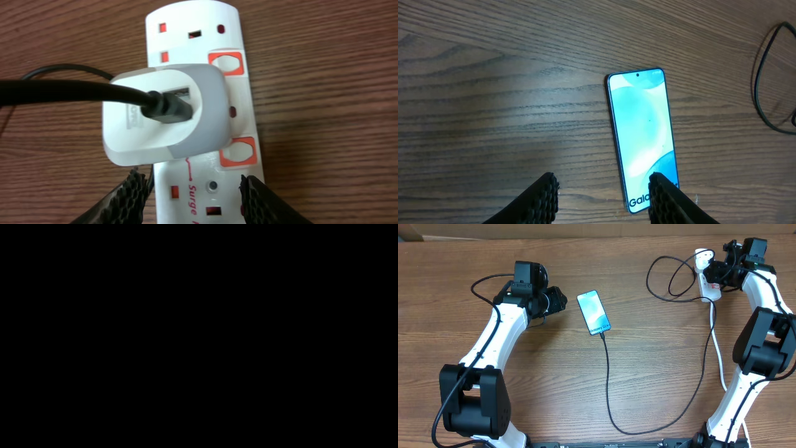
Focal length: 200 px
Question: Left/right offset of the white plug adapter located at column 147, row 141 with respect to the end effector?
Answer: left by 23 mm

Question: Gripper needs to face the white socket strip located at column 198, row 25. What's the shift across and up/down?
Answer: right by 1 mm, up by 67 mm

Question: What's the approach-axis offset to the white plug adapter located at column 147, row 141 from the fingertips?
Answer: 6 mm

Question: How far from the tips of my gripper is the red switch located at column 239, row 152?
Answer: 35 mm

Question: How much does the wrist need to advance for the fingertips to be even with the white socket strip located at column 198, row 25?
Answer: 73 mm

